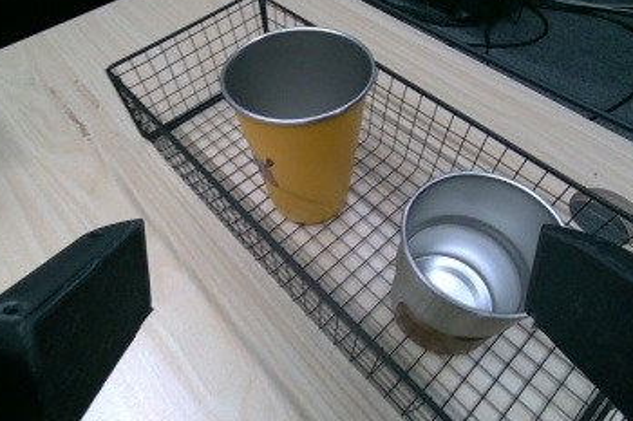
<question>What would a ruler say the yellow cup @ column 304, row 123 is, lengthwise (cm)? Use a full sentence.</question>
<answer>The true length of the yellow cup @ column 304, row 123, not its pixel size, is 10.9 centimeters.</answer>
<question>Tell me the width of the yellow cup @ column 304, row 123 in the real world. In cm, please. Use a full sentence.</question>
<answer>To grasp the yellow cup @ column 304, row 123, the gripper must open about 7.1 centimeters.</answer>
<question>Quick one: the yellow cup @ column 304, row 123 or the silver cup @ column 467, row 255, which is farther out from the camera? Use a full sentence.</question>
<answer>When the silver cup @ column 467, row 255 and the yellow cup @ column 304, row 123 are compared by camera distance, the farther is the silver cup.</answer>
